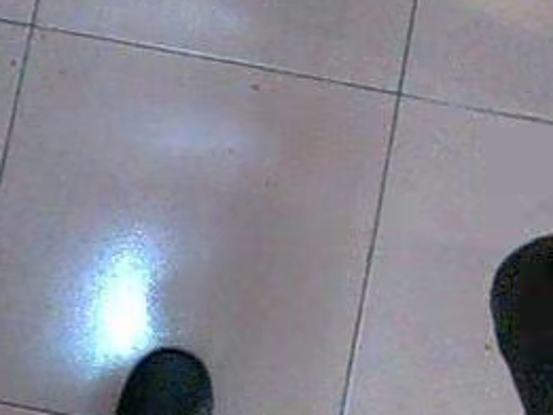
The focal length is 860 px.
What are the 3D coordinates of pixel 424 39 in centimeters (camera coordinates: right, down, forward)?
(11.5, -13.3, 69.4)

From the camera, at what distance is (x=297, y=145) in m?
0.674

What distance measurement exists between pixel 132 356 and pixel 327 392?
0.502ft

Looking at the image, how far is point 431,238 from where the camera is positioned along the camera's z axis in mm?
684

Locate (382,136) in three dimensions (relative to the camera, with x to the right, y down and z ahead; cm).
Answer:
(8.1, -5.6, 68.4)

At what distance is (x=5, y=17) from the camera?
2.135ft

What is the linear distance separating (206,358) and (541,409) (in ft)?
1.884

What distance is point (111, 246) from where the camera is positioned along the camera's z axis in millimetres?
654

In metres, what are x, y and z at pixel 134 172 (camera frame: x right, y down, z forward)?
(-0.111, -0.028, 0.655)

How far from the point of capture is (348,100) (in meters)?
0.682

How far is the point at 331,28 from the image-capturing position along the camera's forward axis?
0.685 meters

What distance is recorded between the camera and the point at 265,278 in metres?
0.668

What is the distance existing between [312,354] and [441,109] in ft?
0.713

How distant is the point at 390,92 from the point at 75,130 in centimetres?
25.0

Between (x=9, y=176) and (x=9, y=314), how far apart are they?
0.355 feet

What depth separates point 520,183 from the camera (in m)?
0.697

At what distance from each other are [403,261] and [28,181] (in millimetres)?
300

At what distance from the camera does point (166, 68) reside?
2.183 feet
